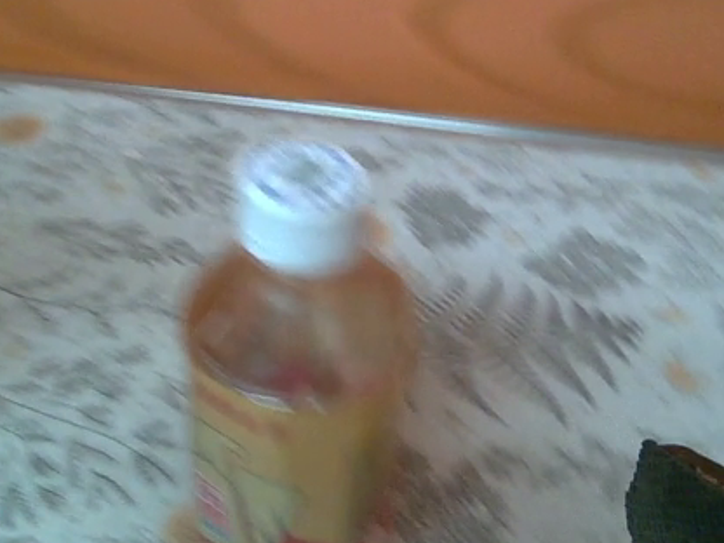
Query: How far past the fingertips, in the pointing direction, is the amber bottle near (296,392), in cm? Round it. Just the number.
Result: 6
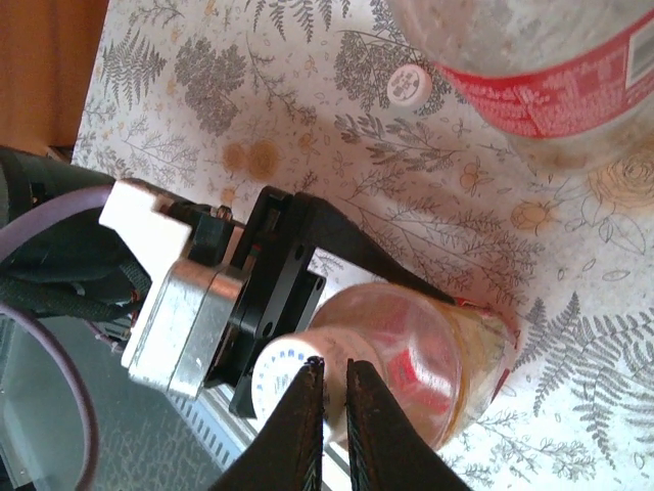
Query: How far past the fingertips, in the pointing direction, is the loose cap near (409,85), in cm? Round it. Just the number.
Result: 22
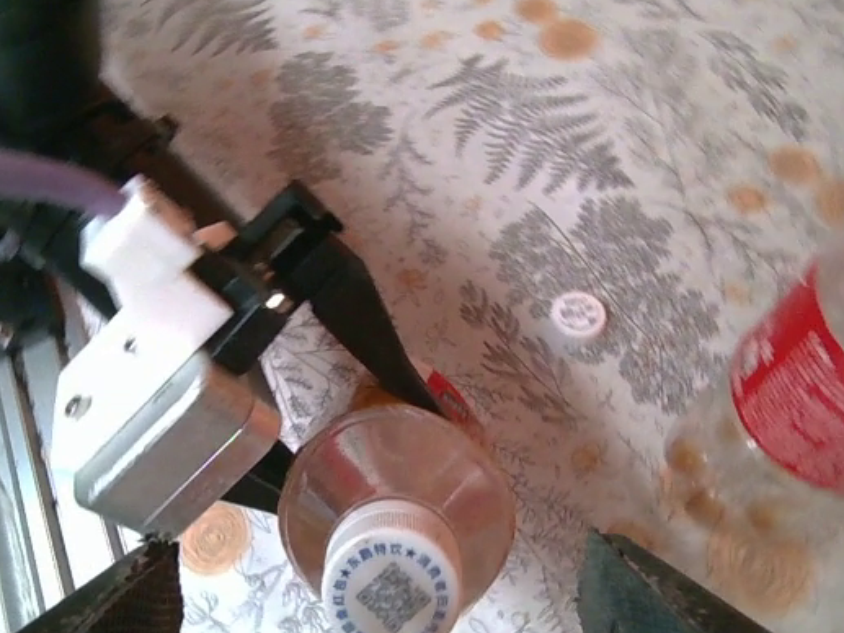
Query: How far past the fingertips, in the pointing direction, is the amber-brown bottle near (400,482), in cm? Round it. Just the number.
Result: 6
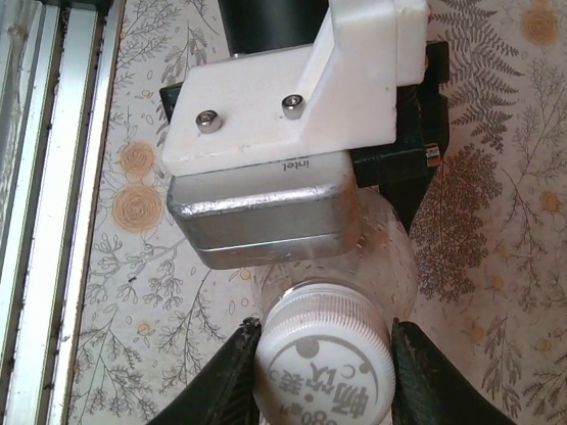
Query: How far past the fingertips, in the pointing direction, is the metal rail near (27,217), in cm? Round it. Just the number.
Result: 20
